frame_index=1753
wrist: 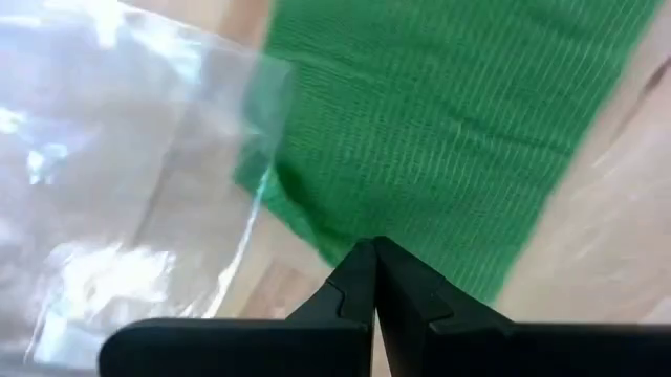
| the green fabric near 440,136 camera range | 11.3 cm |
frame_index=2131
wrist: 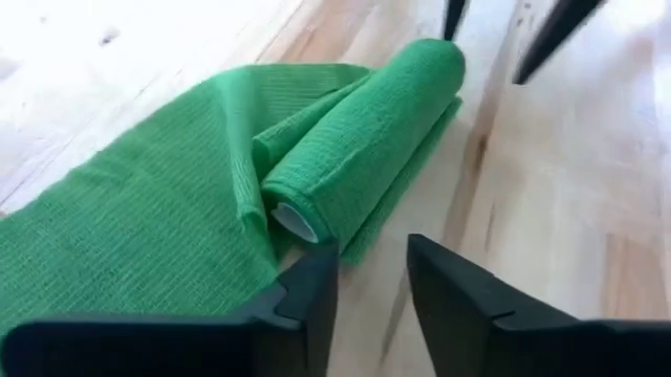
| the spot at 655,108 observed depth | 20.3 cm |
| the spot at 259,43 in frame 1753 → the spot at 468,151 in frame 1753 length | 7.6 cm |
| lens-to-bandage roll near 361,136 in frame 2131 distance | 12.3 cm |
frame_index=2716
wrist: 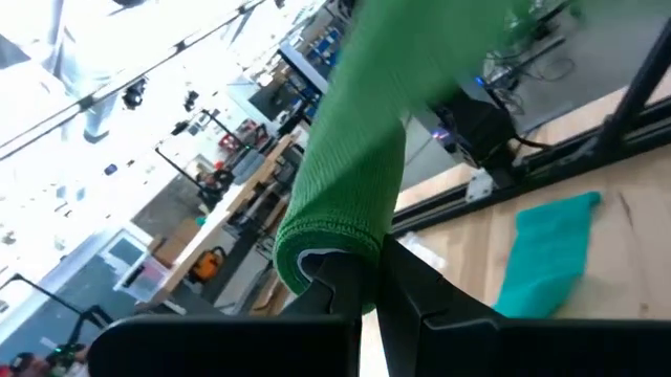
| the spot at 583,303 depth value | 38.6 cm |
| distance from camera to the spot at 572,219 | 46.9 cm |
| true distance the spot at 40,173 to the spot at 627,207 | 499.0 cm |
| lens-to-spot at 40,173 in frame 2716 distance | 376.4 cm |
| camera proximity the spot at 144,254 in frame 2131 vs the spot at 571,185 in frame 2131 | the spot at 144,254 in frame 2131 |
